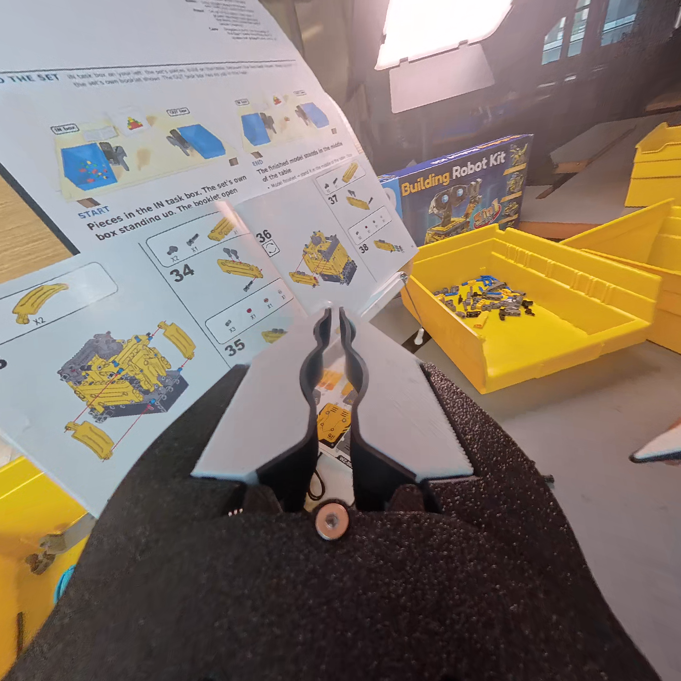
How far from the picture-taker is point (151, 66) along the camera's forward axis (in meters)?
0.203

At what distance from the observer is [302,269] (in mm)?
247

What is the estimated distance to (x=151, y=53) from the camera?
0.205 metres

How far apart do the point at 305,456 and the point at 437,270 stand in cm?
54.3

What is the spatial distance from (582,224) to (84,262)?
723 millimetres

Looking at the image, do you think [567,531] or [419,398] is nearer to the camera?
[567,531]

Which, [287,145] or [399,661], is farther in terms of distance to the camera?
[287,145]

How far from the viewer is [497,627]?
41mm

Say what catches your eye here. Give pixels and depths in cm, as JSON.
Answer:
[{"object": "blue kit box", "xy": [461, 188], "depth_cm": 51.0}, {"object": "yellow bin", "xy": [515, 368], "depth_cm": 32.2}, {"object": "open building booklet", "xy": [321, 254], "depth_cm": 26.3}, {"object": "printed sheet", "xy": [147, 147], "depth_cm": 19.1}]

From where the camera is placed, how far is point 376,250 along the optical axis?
0.306m

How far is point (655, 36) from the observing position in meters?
2.999

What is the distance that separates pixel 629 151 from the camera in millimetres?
823

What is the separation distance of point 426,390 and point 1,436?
0.199 metres

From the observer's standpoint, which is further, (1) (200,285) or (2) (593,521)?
(2) (593,521)

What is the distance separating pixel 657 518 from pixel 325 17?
155.0 cm

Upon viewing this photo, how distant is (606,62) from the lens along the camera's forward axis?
2.644 meters

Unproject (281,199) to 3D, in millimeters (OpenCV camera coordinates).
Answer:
(-51, -122, 246)

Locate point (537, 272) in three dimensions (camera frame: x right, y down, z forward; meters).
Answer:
(0.319, -0.111, 0.464)
